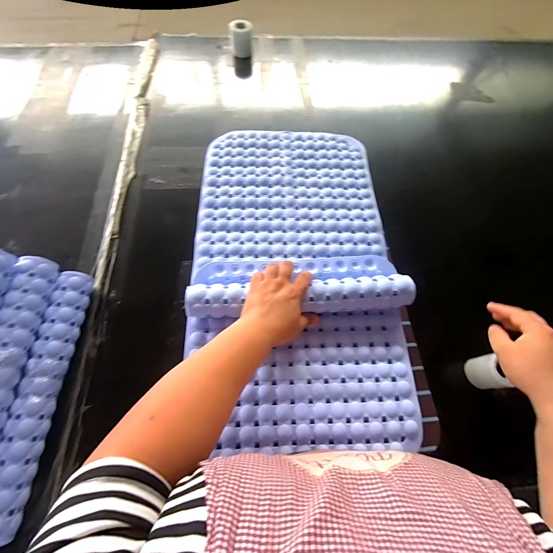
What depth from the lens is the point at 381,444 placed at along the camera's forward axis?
425 millimetres

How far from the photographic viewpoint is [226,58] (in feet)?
2.904

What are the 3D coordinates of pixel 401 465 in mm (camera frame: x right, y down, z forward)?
(115, 173, 266)

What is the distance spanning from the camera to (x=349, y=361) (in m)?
0.472

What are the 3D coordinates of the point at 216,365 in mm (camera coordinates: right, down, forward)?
(-70, 104, 338)

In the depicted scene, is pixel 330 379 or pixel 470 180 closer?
pixel 330 379

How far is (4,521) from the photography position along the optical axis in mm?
370

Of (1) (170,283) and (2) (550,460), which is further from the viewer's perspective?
(1) (170,283)

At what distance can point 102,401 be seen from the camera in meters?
0.471

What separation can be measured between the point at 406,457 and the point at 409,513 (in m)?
0.069

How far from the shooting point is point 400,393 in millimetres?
455

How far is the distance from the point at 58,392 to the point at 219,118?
0.686m

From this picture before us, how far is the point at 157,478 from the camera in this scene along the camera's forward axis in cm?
25.3

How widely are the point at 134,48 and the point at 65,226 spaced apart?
0.680 meters

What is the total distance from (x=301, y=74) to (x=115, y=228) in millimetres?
694

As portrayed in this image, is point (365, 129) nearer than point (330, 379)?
No

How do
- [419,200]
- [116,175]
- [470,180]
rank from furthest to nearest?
[419,200] → [470,180] → [116,175]

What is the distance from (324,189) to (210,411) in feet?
1.591

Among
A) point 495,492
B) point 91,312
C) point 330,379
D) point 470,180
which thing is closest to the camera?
point 495,492

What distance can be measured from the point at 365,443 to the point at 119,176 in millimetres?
718

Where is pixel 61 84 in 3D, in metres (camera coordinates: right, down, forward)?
(-0.601, -0.536, 0.808)

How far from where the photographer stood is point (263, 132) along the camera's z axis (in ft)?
2.278

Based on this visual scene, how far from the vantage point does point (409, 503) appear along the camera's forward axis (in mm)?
224
